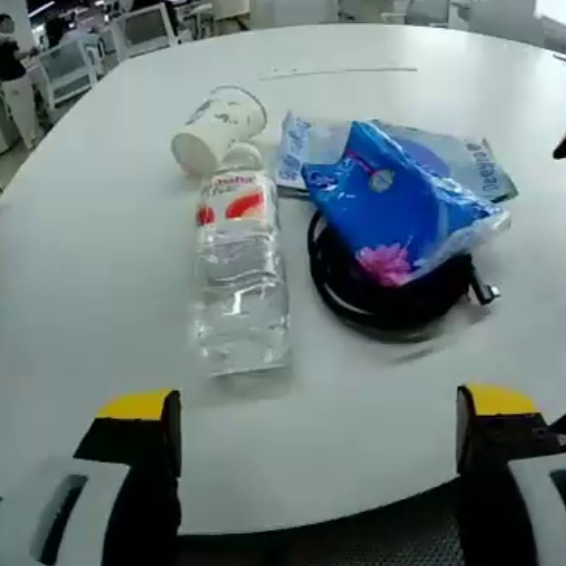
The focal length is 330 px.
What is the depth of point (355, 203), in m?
0.223
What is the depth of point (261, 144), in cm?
33.6
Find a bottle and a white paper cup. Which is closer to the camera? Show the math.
Bottle: pixel (241, 309), depth ≈ 17.0 cm
White paper cup: pixel (231, 115), depth ≈ 27.9 cm
Depths: 17.0 < 27.9
Answer: bottle
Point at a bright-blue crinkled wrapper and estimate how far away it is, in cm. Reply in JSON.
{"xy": [403, 219], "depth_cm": 19.9}
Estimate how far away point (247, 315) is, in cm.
17.0
